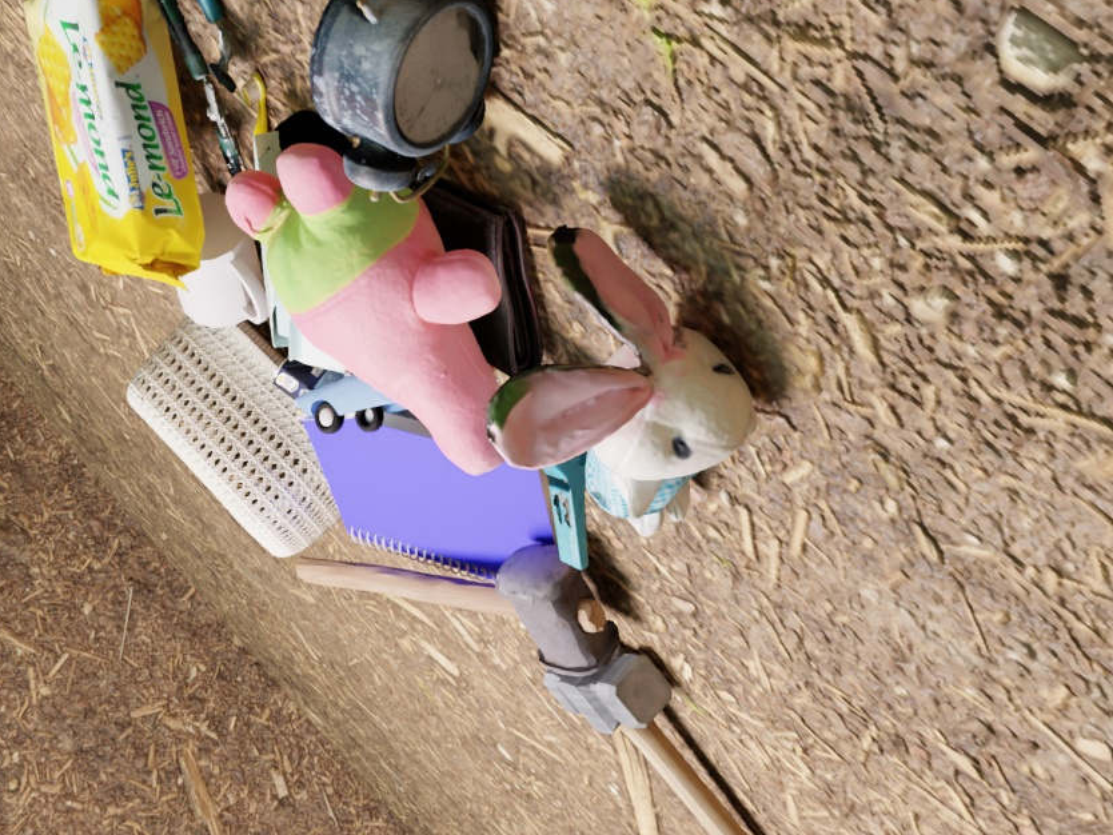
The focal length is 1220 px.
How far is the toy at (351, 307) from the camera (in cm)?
72.0
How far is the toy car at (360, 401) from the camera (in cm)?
85.0
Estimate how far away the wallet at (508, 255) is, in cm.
74.1
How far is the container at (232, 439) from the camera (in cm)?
111.9
